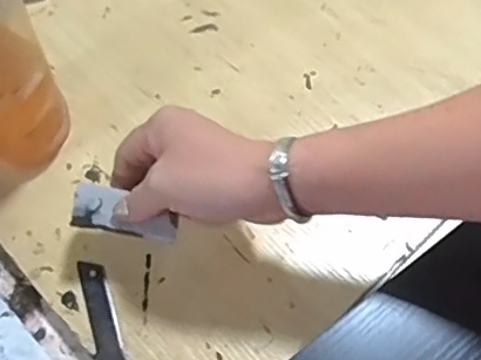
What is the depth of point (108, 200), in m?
0.423
